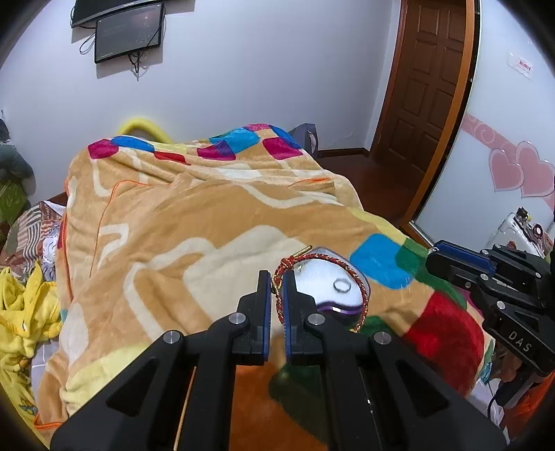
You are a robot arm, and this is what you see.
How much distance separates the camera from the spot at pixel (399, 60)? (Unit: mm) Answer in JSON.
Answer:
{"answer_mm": 1261}
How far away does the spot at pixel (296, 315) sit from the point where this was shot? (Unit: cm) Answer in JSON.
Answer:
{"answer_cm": 8.2}
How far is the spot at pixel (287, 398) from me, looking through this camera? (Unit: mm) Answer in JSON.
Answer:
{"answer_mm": 144}
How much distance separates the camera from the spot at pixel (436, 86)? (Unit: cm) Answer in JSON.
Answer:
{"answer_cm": 107.8}
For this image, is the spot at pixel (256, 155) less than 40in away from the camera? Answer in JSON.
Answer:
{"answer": true}
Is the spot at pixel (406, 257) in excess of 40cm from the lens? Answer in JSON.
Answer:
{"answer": false}
